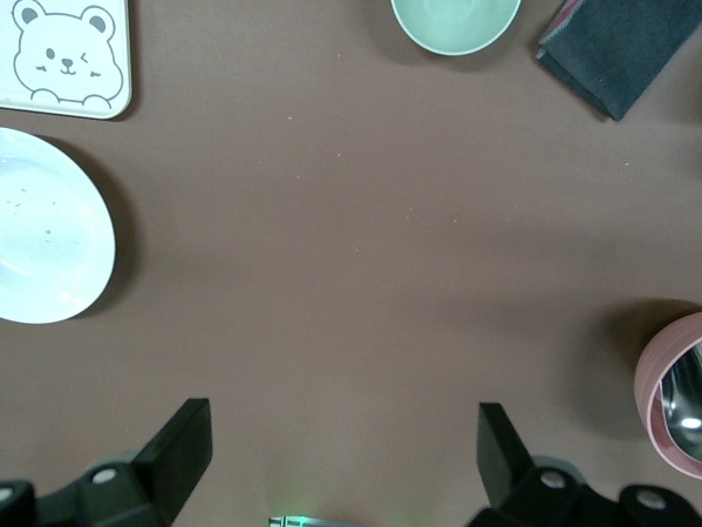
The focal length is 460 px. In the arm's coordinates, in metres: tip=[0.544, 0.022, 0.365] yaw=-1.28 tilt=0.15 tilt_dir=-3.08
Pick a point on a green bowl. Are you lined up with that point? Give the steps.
Green bowl: at (454, 7)
Going straight down, the gripper lands at: (376, 216)
Gap right in the image: about 0.080 m
Gap up in the image: about 0.213 m
Image right, in the arm's axes = (cos(yaw), sin(yaw)) = (cos(-1.28), sin(-1.28)) = (0.287, -0.958)
Image up, in the arm's axes = (-sin(yaw), cos(yaw)) = (0.958, 0.287)
Move = gap right * image right + gap up * image up = 0.080 * (0.287, -0.958) + 0.213 * (0.958, 0.287) = (0.227, -0.016) m
Target = tip + move = (0.544, 0.022) + (0.227, -0.016) = (0.771, 0.006) m
Length of the move = sqrt(0.227^2 + (-0.016)^2) = 0.228 m
Lined up (within 0.02 m)? 0.228 >= 0.02, so no
